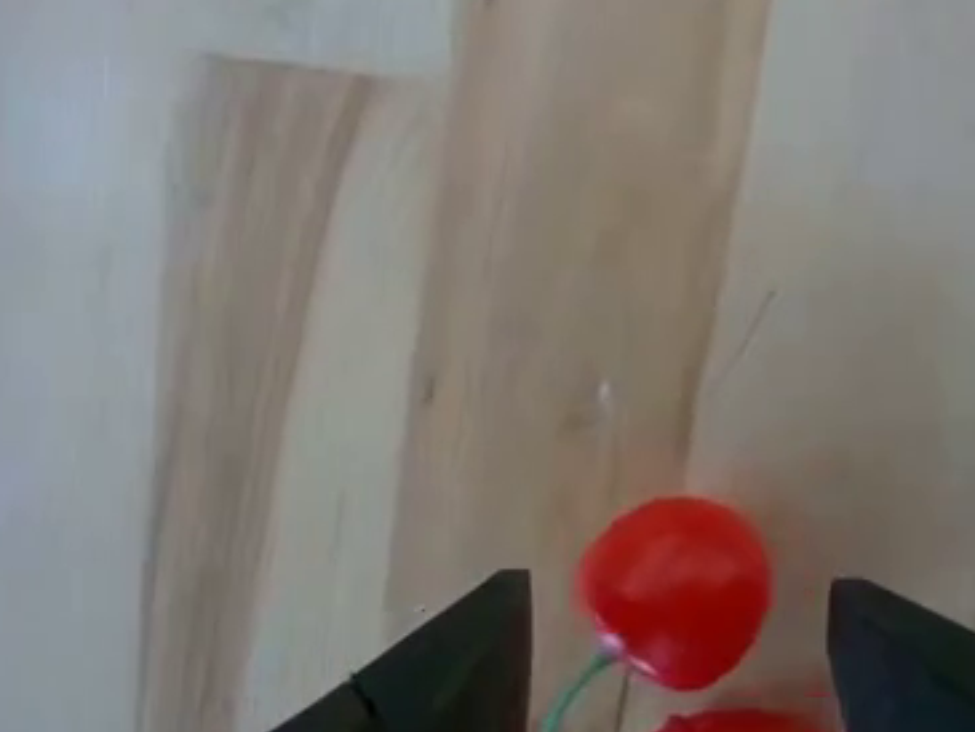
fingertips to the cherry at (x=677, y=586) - 4 mm
